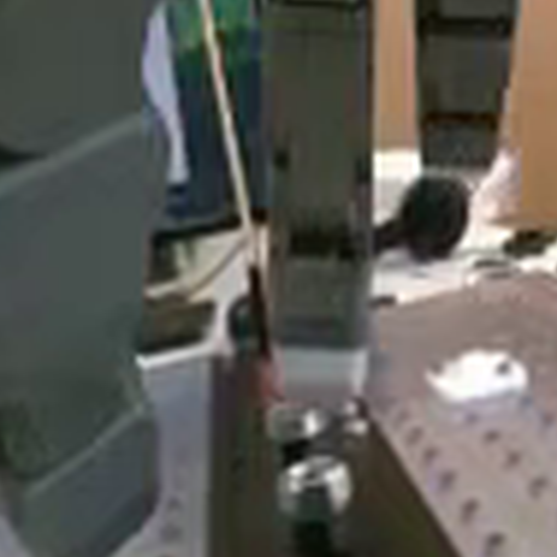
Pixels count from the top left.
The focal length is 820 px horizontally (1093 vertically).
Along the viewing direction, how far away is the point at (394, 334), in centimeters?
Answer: About 49.8 cm.
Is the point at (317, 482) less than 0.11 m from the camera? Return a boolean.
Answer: False
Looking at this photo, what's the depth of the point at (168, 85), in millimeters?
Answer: About 1216 mm from the camera.
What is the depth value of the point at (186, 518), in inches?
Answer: I'd say 12.2 in.
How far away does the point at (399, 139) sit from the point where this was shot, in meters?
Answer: It's roughly 2.754 m from the lens.
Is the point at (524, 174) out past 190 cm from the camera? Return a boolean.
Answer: True
